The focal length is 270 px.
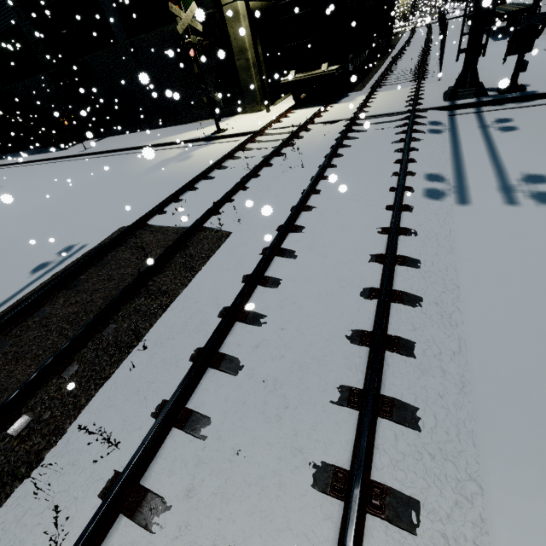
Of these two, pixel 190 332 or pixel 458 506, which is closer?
pixel 458 506

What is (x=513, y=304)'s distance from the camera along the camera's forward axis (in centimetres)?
360

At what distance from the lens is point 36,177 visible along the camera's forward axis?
57.0 feet

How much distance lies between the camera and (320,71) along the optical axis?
13297 mm

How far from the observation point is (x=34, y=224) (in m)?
10.3

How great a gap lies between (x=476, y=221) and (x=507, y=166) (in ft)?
8.22

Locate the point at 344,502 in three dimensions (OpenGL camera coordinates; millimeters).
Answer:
(596, -1925, -2285)

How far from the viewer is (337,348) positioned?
3436 mm

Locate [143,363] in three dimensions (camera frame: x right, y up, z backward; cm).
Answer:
(-187, -131, -395)

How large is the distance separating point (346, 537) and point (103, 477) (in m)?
2.47

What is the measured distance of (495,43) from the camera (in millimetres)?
19844

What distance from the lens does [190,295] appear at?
4.96 meters

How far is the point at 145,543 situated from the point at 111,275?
16.5ft

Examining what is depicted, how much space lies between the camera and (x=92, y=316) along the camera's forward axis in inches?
200

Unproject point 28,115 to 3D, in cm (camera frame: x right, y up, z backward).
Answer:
(-2258, 1454, -2522)

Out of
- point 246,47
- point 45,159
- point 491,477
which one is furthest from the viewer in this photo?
point 45,159

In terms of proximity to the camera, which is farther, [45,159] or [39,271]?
[45,159]

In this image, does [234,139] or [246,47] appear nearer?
[234,139]

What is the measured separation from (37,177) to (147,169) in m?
9.86

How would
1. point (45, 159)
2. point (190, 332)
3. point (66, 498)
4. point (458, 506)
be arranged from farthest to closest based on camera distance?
point (45, 159) → point (190, 332) → point (66, 498) → point (458, 506)

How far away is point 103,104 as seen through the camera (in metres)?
21.1

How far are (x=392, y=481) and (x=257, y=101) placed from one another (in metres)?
18.6

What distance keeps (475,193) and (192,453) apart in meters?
6.83
